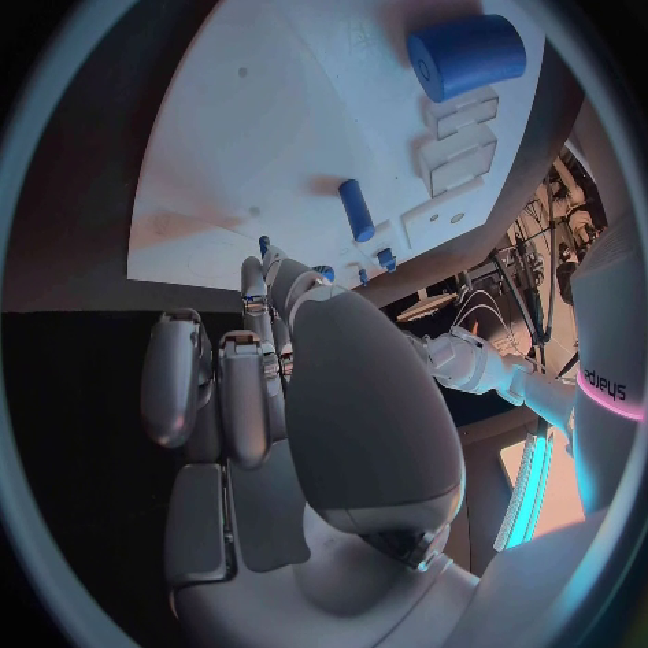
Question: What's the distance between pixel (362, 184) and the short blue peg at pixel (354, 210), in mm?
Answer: 42 mm.

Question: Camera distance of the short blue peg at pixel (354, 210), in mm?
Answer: 122 mm.

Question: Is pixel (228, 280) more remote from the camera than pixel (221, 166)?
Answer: Yes.

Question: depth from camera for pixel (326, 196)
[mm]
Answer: 148 mm.

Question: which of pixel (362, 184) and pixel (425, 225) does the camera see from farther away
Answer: Pixel (425, 225).

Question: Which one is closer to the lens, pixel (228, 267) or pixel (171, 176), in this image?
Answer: Pixel (171, 176).

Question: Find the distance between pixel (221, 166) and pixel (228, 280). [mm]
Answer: 152 mm.

